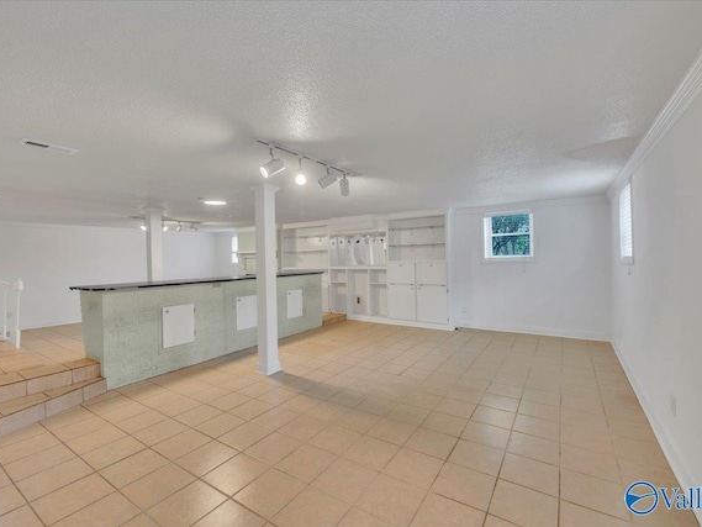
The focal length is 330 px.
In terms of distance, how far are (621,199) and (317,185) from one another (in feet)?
11.9

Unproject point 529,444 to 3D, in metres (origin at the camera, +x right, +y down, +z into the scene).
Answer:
(1.33, 1.34, 2.45)

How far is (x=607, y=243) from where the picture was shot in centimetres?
502

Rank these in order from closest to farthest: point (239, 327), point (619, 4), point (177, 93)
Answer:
point (619, 4), point (177, 93), point (239, 327)

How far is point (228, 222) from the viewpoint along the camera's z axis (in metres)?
7.90

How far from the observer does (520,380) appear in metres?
3.65

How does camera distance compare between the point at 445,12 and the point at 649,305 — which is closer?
the point at 445,12

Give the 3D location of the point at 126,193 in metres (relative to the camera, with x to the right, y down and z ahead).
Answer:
(-2.85, -0.90, 4.33)

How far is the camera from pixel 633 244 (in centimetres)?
321

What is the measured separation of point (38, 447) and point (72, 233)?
6.31 metres

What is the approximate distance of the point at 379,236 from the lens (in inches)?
283

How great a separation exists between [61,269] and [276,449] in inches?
289

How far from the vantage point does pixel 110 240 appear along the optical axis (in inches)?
311

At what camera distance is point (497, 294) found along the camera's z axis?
594 centimetres

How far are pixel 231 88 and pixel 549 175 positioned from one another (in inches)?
138

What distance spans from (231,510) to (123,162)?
2917 millimetres

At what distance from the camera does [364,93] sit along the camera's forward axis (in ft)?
6.01

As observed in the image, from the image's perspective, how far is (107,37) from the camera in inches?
54.1

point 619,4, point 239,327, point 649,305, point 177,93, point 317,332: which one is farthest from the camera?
point 317,332

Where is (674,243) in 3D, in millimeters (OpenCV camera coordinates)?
(2069, -126, 2092)

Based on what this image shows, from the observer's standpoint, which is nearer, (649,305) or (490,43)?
(490,43)

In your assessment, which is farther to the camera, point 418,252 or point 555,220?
point 418,252

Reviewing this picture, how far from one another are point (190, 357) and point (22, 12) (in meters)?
3.94
